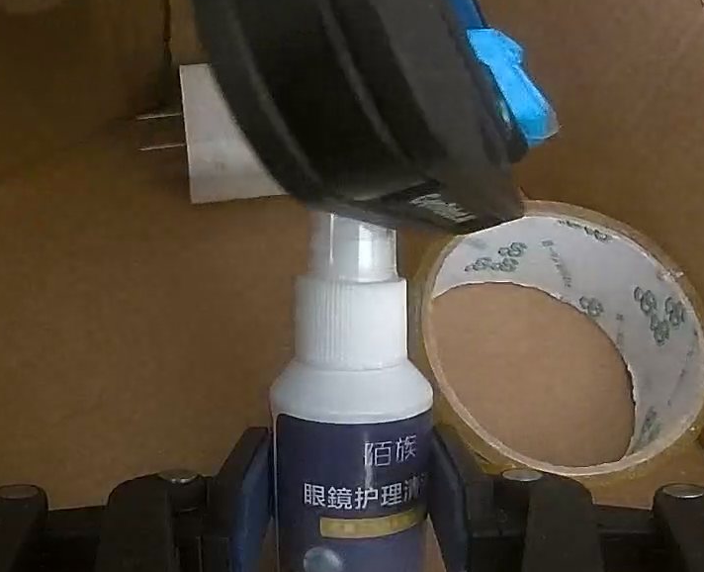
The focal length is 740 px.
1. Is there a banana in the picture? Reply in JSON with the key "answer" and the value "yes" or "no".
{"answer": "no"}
2. So how far is the spray bottle at x=349, y=461 from point x=537, y=316?
13.4 cm
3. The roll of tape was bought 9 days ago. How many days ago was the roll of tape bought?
The roll of tape was bought 9 days ago.
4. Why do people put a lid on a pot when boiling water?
A lid keeps the heat in, so the water boils faster.
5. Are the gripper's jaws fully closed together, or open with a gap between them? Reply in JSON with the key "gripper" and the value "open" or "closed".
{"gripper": "open"}
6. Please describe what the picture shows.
A small bottle with a dark blue label stands between two black gripper jaws, with a roll of tape, a white plug adapter and a dark object around it on a brown cardboard-like surface.
